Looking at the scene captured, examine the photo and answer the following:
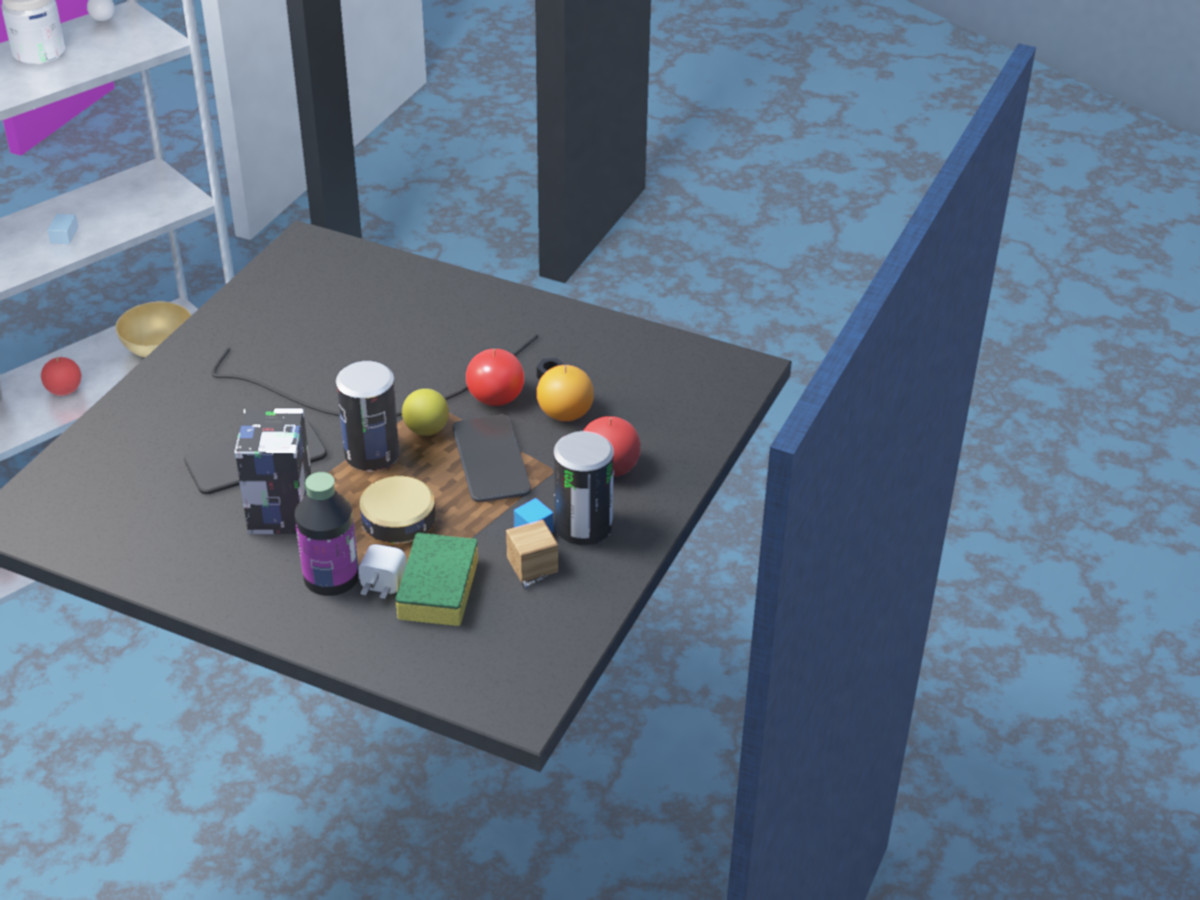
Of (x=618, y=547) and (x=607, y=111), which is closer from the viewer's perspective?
(x=618, y=547)

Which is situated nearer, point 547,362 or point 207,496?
point 207,496

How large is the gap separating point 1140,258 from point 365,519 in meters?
2.60

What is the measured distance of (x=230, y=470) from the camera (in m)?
2.12

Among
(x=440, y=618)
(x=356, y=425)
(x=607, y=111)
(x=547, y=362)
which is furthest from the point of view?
(x=607, y=111)

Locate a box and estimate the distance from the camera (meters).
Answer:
(272, 468), 1.980 meters

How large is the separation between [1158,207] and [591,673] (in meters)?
2.84

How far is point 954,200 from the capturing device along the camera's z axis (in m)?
1.73

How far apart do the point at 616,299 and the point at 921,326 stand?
2.21m

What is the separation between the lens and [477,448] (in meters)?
2.15

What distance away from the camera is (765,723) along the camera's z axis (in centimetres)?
161.1

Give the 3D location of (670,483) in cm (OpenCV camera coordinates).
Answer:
(8.4, 4.0, 212.1)

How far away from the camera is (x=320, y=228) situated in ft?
8.29

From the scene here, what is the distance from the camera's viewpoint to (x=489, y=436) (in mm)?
2169

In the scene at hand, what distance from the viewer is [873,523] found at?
72.26 inches

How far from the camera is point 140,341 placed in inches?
128.82

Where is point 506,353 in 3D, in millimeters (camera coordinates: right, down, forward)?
(-116, -119, 2208)

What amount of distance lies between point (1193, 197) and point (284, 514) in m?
2.96
